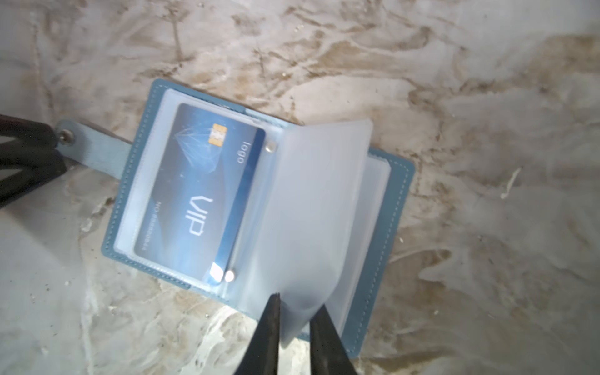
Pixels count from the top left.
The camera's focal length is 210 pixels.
Let's figure out how wide the blue credit card at (201, 190) is. 5.4 centimetres
